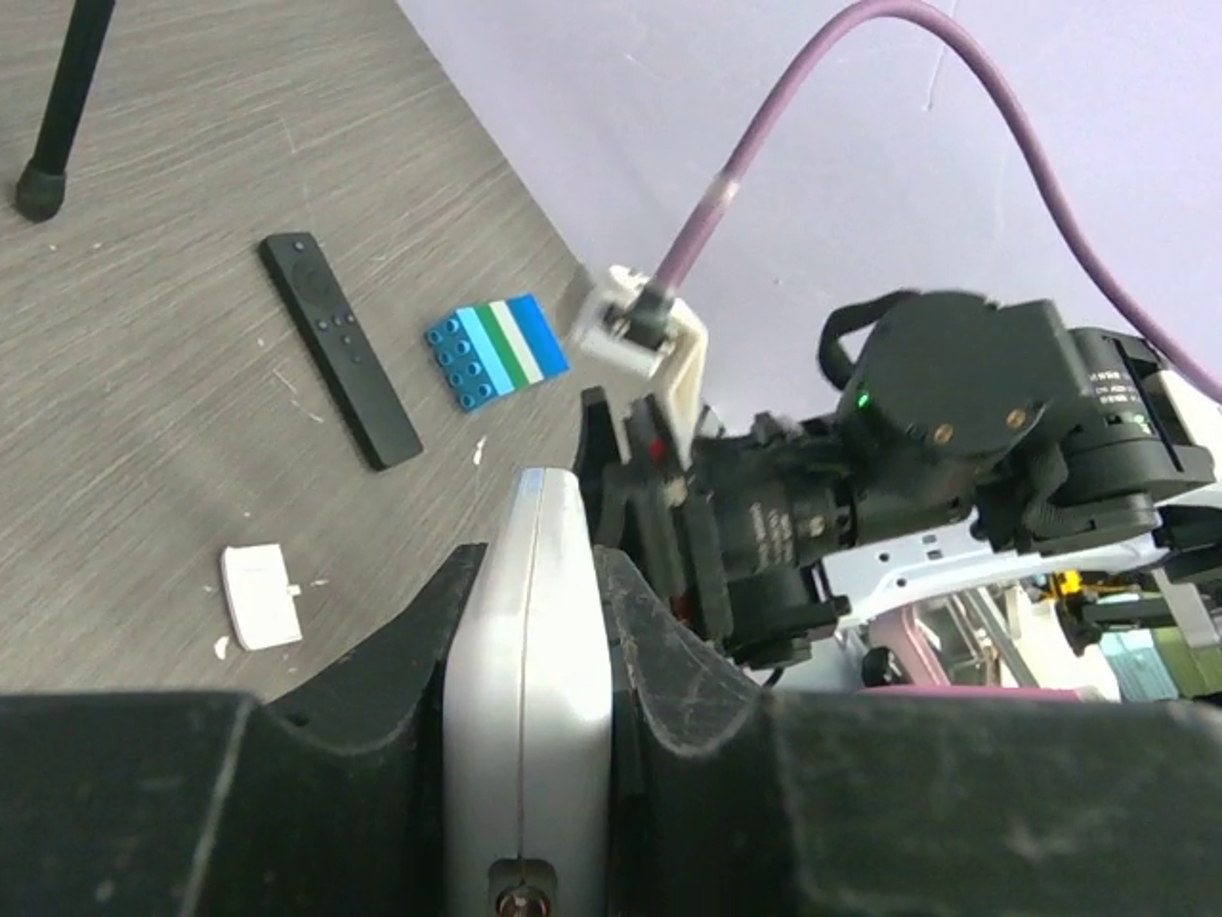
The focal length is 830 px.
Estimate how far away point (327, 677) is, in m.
0.085
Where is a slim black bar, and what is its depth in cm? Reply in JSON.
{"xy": [39, 191], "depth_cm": 36.9}
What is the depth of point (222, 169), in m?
0.480
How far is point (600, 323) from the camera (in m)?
0.285
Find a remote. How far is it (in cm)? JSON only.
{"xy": [293, 256], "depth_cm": 48.1}
